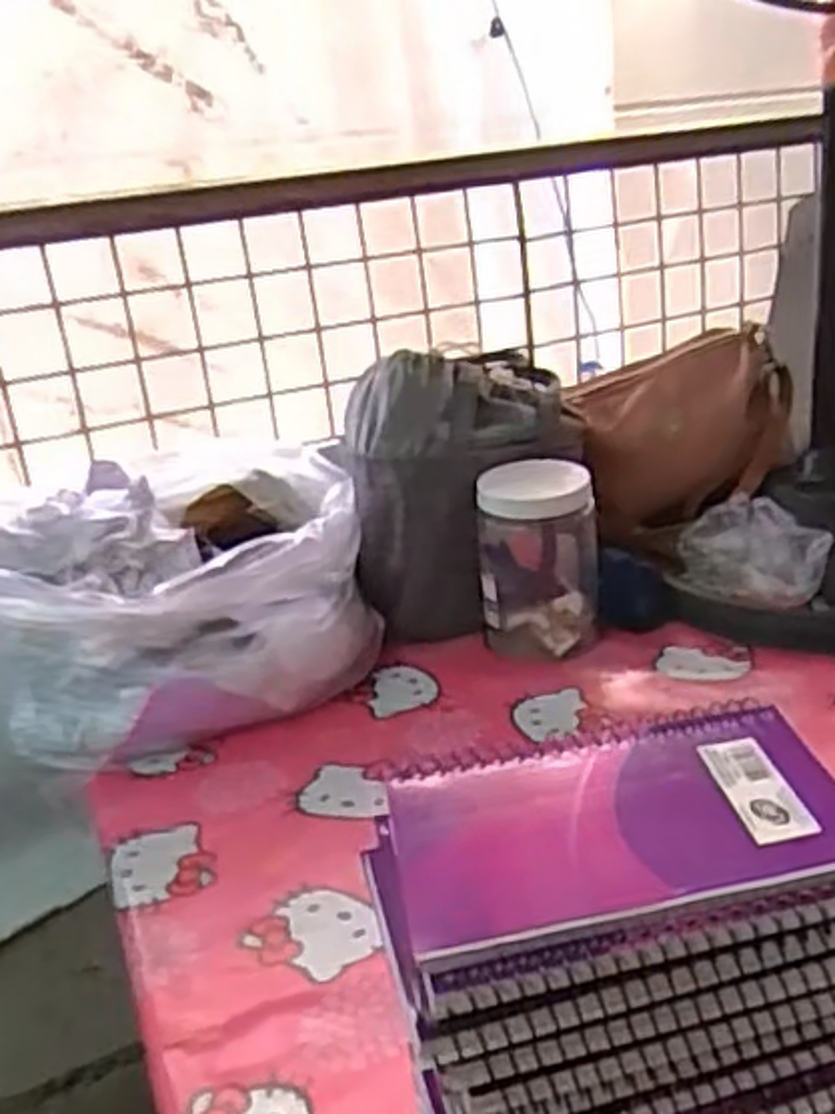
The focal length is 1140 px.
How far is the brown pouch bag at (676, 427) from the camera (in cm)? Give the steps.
Edge pixels: (585, 461), (791, 379)
True size ≈ 22.3 cm
Apparent size = √((791 − 585)² + (461 − 379)²) = 222 px
Distance from the camera = focal length × true size ÷ apparent size = 1140 × 22.3 ÷ 222 = 114.5 cm
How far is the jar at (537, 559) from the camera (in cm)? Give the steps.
Edge pixels: (534, 458), (542, 658)
True size ≈ 18.1 cm
Apparent size = √((542 − 534)² + (658 − 458)²) = 200 px
Distance from the camera = focal length × true size ÷ apparent size = 1140 × 18.1 ÷ 200 = 103.2 cm
